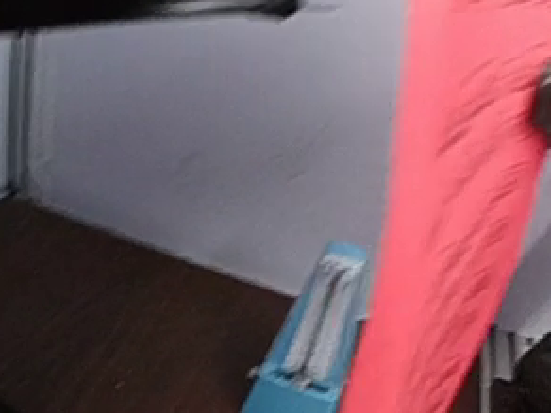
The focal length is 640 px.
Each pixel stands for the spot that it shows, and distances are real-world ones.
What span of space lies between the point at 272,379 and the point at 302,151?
323 millimetres

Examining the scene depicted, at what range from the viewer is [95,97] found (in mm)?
863

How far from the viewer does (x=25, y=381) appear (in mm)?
594

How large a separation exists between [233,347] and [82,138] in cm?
39.4

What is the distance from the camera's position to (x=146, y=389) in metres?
0.630

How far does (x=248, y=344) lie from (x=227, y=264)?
0.206 m

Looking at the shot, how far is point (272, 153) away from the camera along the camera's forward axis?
82.6cm

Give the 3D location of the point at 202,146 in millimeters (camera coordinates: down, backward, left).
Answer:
(-81, -849, 98)

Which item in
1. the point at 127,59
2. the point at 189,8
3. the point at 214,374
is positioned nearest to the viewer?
the point at 189,8

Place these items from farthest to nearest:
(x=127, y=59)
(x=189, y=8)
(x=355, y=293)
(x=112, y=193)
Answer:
(x=112, y=193)
(x=127, y=59)
(x=355, y=293)
(x=189, y=8)

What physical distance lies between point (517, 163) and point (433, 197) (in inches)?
2.70

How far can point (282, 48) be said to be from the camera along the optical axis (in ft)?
2.507

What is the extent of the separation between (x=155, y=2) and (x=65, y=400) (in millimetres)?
491

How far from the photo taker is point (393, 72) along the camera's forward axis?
741 mm

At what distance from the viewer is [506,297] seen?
2.743ft

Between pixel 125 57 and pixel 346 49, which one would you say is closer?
pixel 346 49

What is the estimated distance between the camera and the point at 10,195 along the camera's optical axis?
917 millimetres

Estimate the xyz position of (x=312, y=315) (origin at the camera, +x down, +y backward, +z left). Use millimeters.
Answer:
(100, -576, -34)

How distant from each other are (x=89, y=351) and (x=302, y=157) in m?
0.361

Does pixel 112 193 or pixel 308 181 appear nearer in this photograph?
pixel 308 181

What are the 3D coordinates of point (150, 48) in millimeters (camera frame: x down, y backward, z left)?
(-210, -810, 165)

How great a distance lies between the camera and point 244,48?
0.776 meters

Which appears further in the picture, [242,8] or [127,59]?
[127,59]
